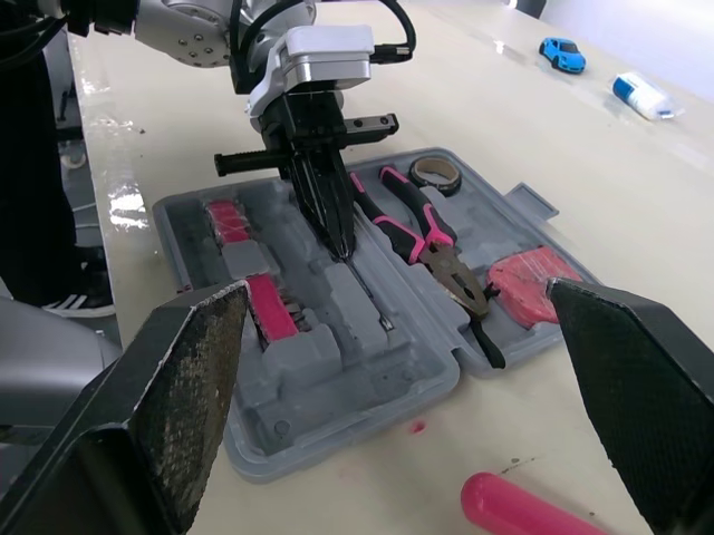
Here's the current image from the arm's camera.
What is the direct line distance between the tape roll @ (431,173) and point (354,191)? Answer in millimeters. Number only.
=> 77
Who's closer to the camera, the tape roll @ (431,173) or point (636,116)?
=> tape roll @ (431,173)
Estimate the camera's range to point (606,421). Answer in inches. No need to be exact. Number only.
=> 3
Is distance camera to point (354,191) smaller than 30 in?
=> Yes.
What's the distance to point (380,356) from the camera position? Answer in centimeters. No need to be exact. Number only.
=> 24
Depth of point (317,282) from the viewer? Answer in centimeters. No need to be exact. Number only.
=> 27
